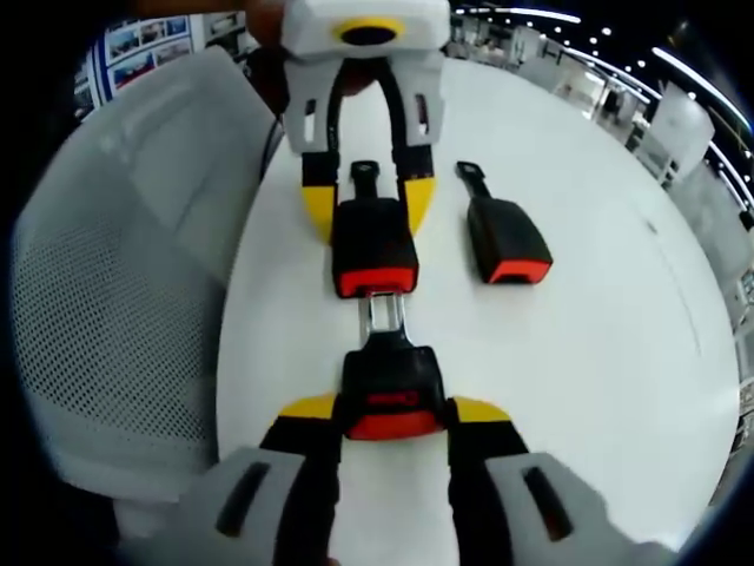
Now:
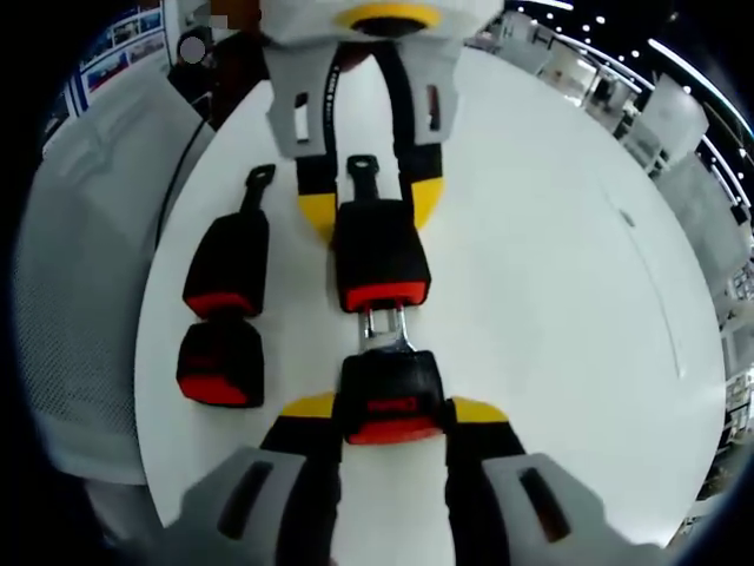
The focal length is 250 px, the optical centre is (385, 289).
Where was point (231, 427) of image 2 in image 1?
hidden
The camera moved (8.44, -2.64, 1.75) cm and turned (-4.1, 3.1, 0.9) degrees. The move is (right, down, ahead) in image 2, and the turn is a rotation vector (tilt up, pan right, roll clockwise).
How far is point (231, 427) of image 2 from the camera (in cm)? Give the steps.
In image 1: hidden, so can't triangulate
Depth by eye ≈ 11.2 cm
